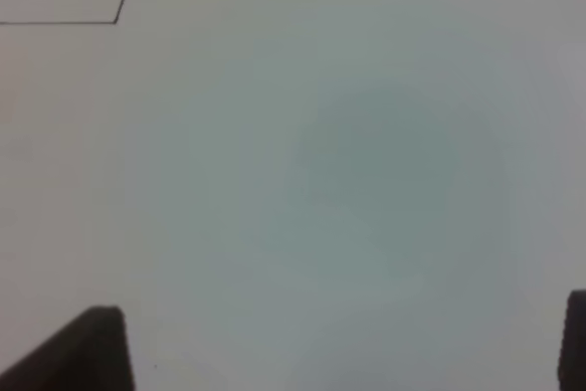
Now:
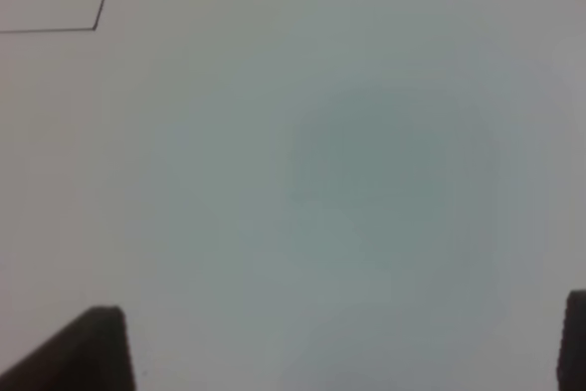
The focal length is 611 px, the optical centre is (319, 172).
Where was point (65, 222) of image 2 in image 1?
[78, 214]
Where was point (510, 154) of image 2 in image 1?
[524, 163]
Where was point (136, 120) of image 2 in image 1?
[151, 115]
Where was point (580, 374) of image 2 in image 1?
on the gripper
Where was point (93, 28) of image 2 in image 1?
[114, 22]
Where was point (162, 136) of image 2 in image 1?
[177, 132]
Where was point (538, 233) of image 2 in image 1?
[549, 244]
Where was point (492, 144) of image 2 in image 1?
[506, 152]
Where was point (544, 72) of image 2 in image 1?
[561, 82]
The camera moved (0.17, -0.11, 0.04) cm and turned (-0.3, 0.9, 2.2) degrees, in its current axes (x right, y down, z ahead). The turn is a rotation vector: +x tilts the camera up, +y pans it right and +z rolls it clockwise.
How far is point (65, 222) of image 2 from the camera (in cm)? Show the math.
Match in image 1: (78, 214)
Lens distortion: small
Without the rotation = (78, 214) rotated by (0.3, -0.9, -2.2) degrees = (69, 221)
Disparity in x = 69 - 65 = 4 px, too small to triangulate
Depth by eye ≈ 40.3 cm
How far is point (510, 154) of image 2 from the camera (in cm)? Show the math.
Match in image 1: (524, 163)
Lens distortion: small
Without the rotation = (524, 163) rotated by (0.3, -0.9, -2.2) degrees = (513, 152)
Disparity in x = 513 - 510 = 3 px, too small to triangulate
Depth by eye ≈ 44.6 cm
